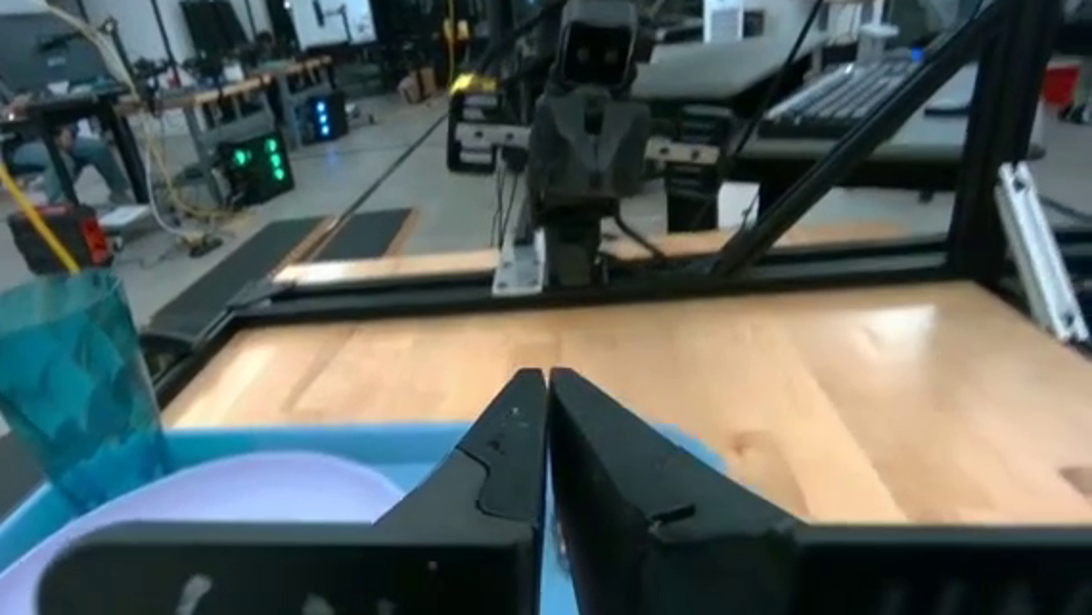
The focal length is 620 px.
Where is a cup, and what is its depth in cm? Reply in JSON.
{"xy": [64, 409], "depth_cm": 36.0}
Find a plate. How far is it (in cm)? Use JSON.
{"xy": [230, 495], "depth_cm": 39.2}
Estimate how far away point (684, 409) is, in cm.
45.3
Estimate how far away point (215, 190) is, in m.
4.462
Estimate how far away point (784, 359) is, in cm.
49.1
